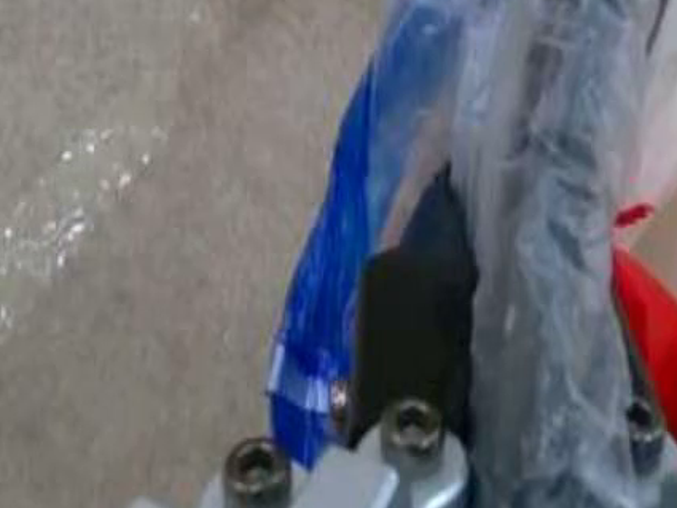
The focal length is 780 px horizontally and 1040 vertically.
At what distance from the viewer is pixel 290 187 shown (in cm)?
59.0

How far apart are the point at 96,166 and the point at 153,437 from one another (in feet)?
0.485

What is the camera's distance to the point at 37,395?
0.477 meters

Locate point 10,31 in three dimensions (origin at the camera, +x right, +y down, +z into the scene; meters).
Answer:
(-0.226, -0.116, 0.557)

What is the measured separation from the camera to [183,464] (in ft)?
1.607

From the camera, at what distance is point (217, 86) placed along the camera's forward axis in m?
0.600

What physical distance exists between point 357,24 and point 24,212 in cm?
29.6

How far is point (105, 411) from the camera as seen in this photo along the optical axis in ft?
1.598

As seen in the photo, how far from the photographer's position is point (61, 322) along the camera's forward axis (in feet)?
1.632

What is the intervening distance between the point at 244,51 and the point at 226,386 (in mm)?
210

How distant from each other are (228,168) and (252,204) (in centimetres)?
2.7

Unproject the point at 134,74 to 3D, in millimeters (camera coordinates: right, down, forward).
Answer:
(-146, -98, 578)

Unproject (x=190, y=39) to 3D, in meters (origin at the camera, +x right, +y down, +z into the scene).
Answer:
(-0.112, -0.124, 0.607)

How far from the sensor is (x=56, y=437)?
0.473m

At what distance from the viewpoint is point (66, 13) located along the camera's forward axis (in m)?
0.577

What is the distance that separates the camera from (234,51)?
616 mm
